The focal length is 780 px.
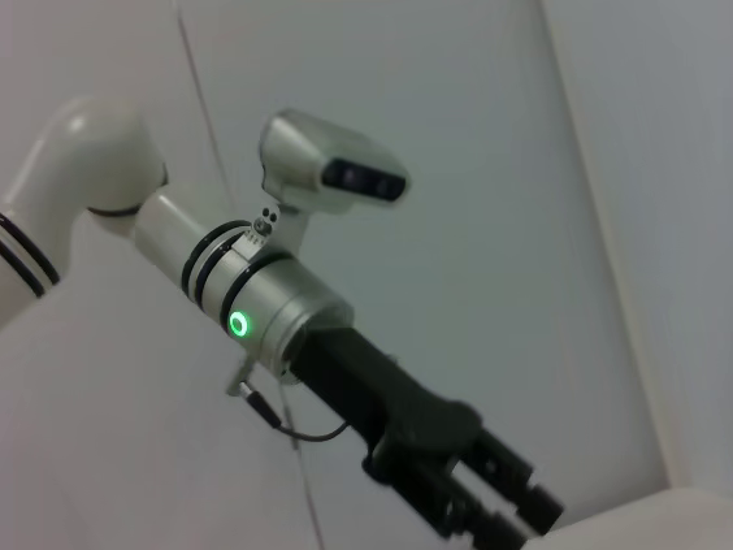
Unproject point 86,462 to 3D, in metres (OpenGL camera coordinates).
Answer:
(-0.245, -0.164, -0.702)

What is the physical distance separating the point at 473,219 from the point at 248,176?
0.231 m

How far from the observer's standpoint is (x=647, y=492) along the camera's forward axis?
0.854 meters

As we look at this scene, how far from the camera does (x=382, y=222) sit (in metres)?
0.778

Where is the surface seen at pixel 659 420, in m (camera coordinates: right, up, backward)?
(0.319, -0.159, -0.850)

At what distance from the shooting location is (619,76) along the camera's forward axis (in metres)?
0.767

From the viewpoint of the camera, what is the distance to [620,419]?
0.846m

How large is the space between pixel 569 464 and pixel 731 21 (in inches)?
18.01

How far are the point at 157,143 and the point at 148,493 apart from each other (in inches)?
12.39

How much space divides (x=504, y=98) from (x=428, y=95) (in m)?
0.084

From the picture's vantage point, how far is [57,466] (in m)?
0.697

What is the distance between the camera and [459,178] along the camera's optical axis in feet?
2.622

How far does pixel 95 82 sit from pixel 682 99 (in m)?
0.519

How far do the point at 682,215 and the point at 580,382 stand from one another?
20.9 centimetres

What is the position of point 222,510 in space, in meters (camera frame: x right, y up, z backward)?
(-0.132, -0.217, -0.732)

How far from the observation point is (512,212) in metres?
0.815

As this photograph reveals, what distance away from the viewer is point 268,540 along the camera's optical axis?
742mm

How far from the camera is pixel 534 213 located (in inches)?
32.35
